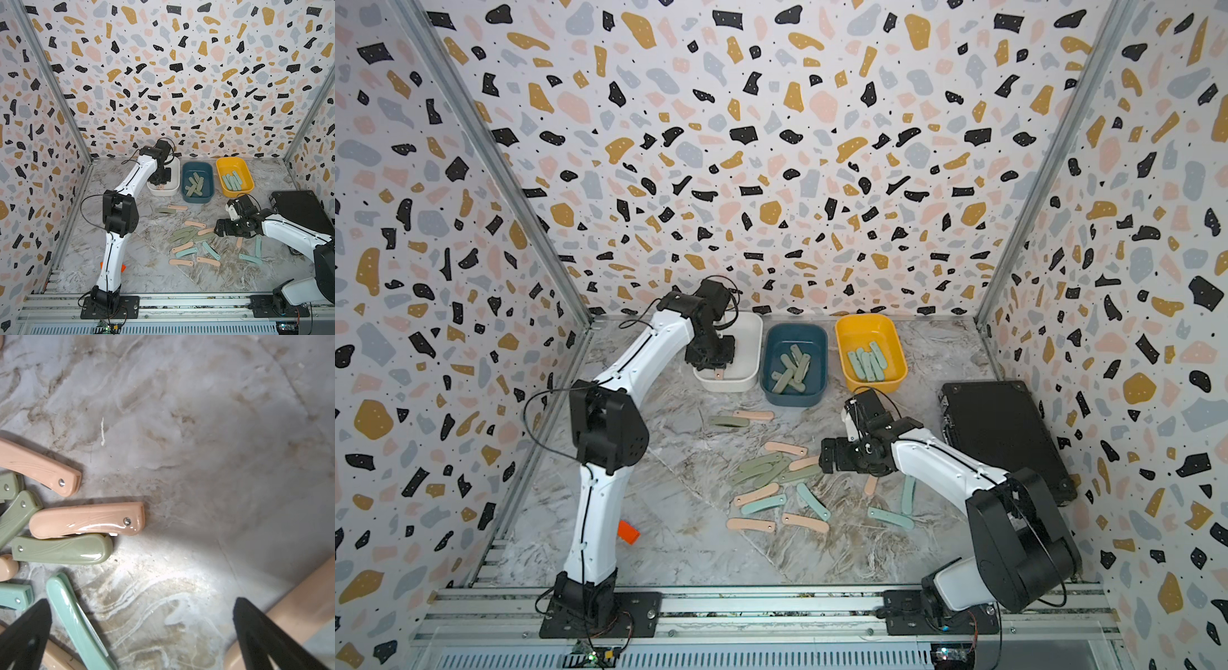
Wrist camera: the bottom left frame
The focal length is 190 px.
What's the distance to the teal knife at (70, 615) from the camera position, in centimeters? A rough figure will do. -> Close to 15 cm.
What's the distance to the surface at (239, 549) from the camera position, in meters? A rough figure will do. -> I'd say 0.12 m.
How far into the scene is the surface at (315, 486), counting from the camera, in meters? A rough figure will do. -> Estimated at 0.11 m.
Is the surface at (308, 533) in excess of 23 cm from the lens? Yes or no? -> no
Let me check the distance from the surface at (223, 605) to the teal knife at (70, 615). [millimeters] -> Approximately 119 mm.
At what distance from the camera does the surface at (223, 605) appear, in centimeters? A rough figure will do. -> It's 13 cm away.
